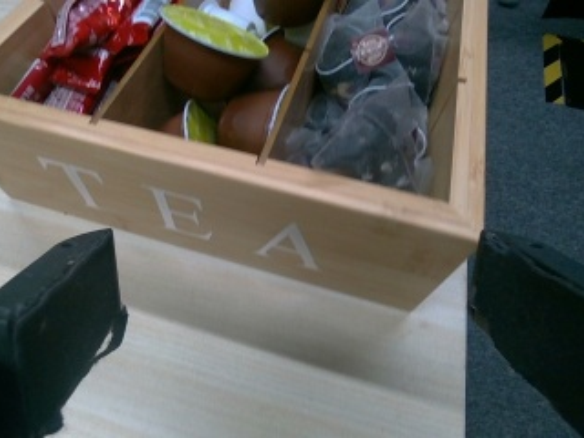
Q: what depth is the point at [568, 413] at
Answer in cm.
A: Roughly 7.1 cm.
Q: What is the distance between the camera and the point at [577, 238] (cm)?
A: Roughly 97.1 cm from the viewpoint.
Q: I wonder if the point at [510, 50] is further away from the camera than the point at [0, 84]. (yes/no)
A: yes
